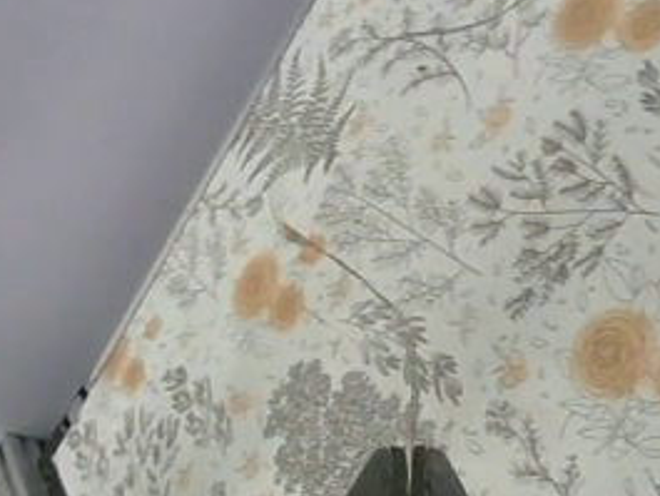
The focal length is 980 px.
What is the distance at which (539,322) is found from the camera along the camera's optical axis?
1.460 ft

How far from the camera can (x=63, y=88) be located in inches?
29.09

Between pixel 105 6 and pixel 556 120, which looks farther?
pixel 105 6

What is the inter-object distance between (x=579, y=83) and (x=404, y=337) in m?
0.155

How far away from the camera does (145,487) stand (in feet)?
2.132

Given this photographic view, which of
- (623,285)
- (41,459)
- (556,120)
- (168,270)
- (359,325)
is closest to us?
(623,285)

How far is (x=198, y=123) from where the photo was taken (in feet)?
2.606

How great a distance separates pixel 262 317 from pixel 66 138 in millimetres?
242

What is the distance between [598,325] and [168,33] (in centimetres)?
45.1

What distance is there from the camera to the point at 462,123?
53.6 cm

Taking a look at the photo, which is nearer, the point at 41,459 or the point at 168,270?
the point at 168,270

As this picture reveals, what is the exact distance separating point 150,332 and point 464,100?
0.988 feet

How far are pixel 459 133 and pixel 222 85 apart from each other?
302 millimetres

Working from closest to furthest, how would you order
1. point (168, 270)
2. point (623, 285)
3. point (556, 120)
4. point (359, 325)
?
point (623, 285) < point (556, 120) < point (359, 325) < point (168, 270)

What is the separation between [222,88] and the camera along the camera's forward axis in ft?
2.591

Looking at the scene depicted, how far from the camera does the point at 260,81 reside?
2.594ft

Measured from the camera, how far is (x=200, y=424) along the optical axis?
0.626 m

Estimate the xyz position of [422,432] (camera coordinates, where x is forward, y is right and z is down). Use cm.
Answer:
(47.7, 4.6, 9.1)

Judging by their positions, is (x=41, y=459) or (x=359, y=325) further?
(x=41, y=459)

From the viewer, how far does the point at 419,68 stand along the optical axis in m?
0.581

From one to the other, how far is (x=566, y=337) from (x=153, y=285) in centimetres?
39.3

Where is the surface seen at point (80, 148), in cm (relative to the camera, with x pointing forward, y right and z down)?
(76.2, -18.5, -7.3)

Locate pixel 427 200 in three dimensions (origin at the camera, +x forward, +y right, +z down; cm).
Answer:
(53.6, 5.4, -2.5)
